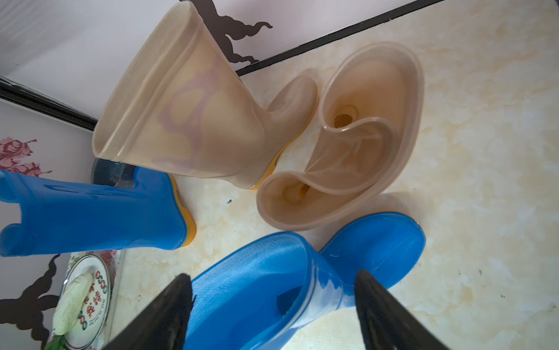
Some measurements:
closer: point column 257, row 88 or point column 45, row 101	point column 257, row 88
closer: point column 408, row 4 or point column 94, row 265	point column 408, row 4
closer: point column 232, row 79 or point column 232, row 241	point column 232, row 79
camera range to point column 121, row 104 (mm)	205
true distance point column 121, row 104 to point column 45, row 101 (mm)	679
